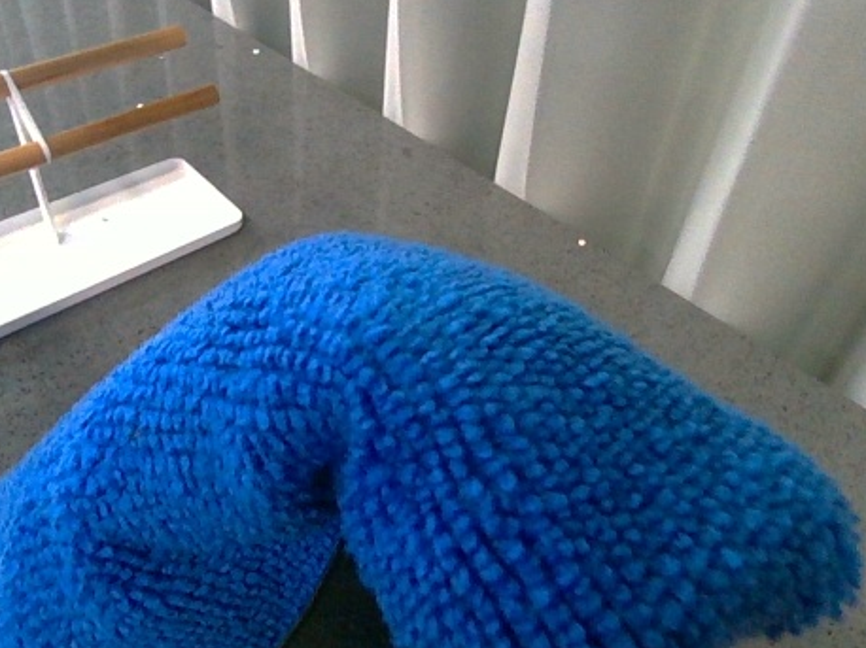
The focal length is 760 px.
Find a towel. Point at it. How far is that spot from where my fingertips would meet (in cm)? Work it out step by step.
Where the fingertips would meet: at (418, 439), depth ≈ 10.0 cm
Towel: at (568, 526), depth ≈ 6.3 cm
Ahead = object depth - fingertip depth = 6.3 - 10.0 = -3.7 cm
Right of the fingertips ≈ 1.0 cm
Down from the fingertips ≈ -0.1 cm
Total distance = √(ahead² + right² + down²) = √((-3.7)² + 1.0² + (-0.1)²) = 3.8 cm
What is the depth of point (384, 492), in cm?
6.9
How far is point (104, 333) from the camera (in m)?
0.499
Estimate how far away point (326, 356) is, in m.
0.075
